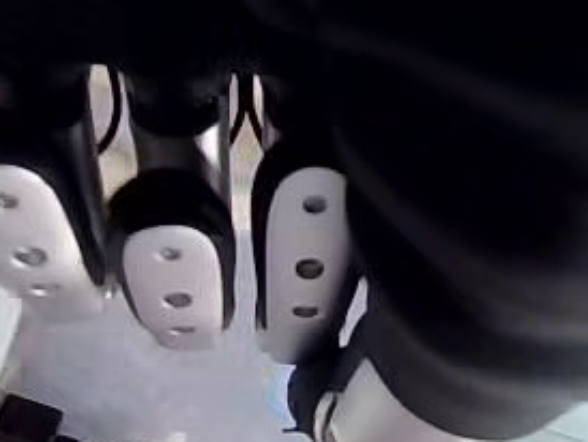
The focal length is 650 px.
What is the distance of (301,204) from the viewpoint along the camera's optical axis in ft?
0.289

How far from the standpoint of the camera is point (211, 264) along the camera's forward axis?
10.1 cm

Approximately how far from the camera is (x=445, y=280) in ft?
0.250

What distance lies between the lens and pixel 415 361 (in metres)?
0.085

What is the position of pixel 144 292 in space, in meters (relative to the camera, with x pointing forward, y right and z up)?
(0.104, -0.024, -0.012)

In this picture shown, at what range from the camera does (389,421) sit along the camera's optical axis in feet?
0.315

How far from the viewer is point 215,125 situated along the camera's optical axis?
0.376ft

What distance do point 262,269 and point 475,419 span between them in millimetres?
38

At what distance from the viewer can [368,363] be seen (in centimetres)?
9.6

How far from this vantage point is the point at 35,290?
106 millimetres

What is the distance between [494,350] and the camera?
0.255ft

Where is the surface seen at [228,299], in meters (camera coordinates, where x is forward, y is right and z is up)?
(0.113, -0.011, -0.014)

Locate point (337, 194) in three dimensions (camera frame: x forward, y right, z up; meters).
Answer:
(0.087, 0.006, 0.003)

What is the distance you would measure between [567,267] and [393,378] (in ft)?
0.107
